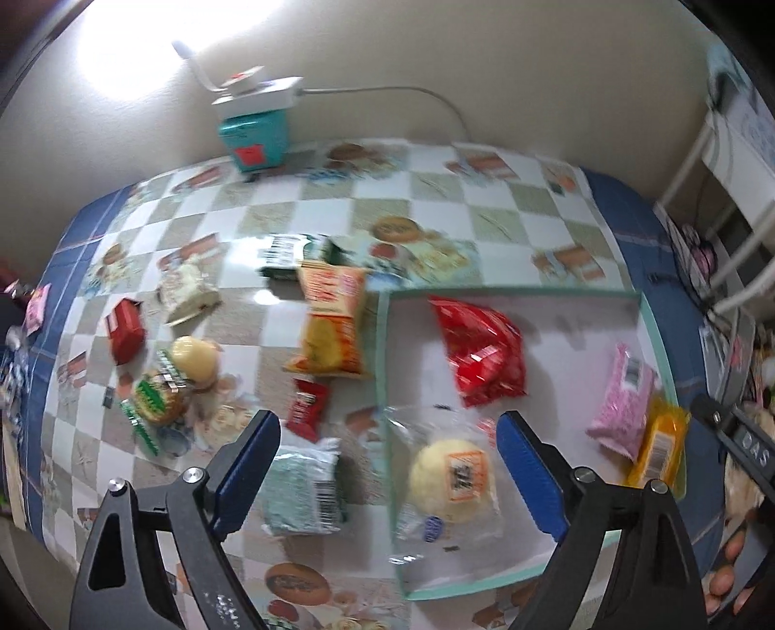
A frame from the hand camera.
Q: Which way, up or down in the image, would the teal box seen at [255, 133] have to slide to end up at the orange packet seen at [332, 322]?
A: down
Q: For the orange packet seen at [332, 322] to reach the location of the pink packet seen at [623, 405], what distances along the camera's left/right, up/down and forward/back are needed? (Unit: centimeters)
A: 23.4 to the right, 6.7 down, 2.7 back
Q: i want the small red packet seen at [306, 408] where the orange packet seen at [332, 322] is. how far left/right, up/down and forward/back in camera terms? (Unit: centimeters)
A: 2.0 to the right, 6.3 up, 0.2 forward
Q: Down or up in the picture: which way must the orange packet seen at [332, 322] go to end up at the pale green packet seen at [303, 487]?
A: down
Q: The pale green packet seen at [303, 487] doesn't move. Which way, right or left, does the green-wrapped cookie need to travel in the image to reach it?
A: right
